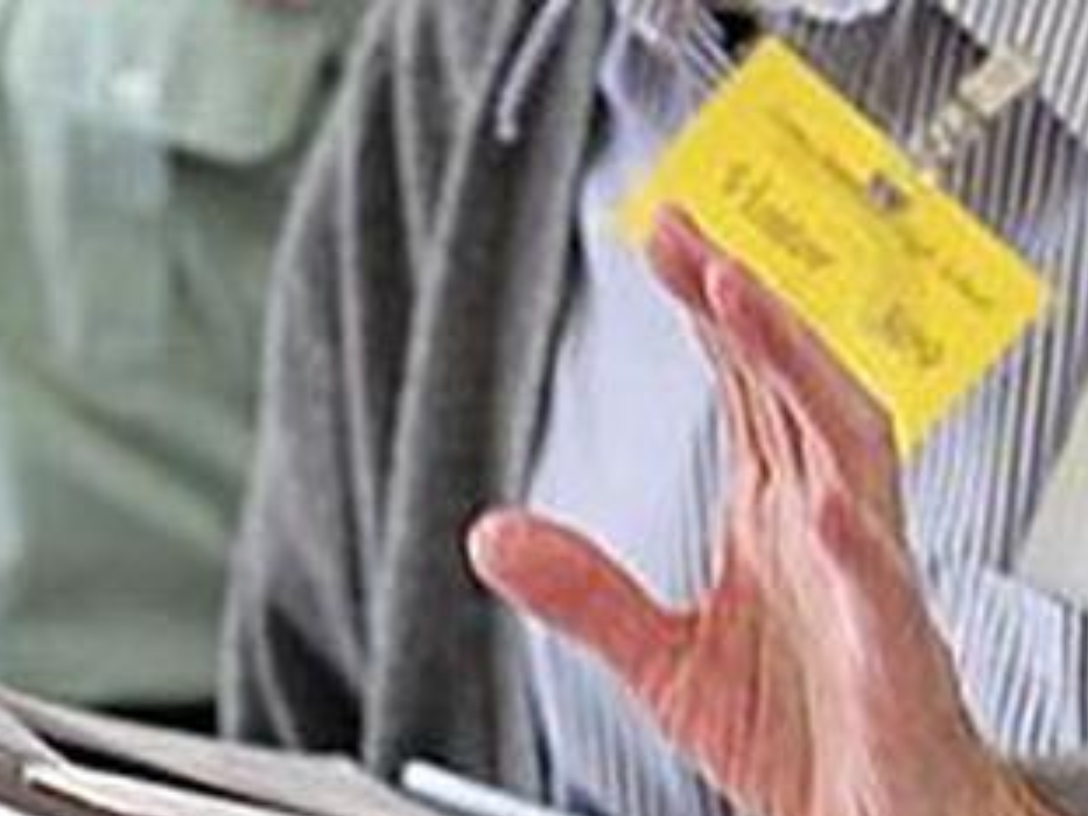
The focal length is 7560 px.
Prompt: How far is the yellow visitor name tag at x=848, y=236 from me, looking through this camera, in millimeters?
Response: 2076

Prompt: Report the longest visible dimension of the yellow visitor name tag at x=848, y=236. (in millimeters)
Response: 105

